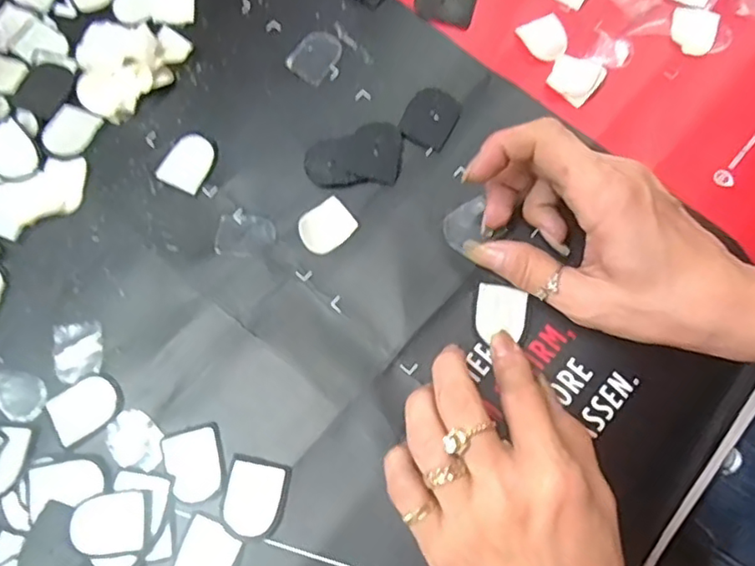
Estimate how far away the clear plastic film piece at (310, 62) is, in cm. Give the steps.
Edge pixels: (333, 35), (298, 77)
Real size ≈ 3.1 cm
Size in the image = √((333 - 298)² + (77 - 35)²) = 55 px
Focal length ≈ 610 px
Distance = focal length · real size / size in the image = 610 · 3.1 / 55 = 34.4 cm
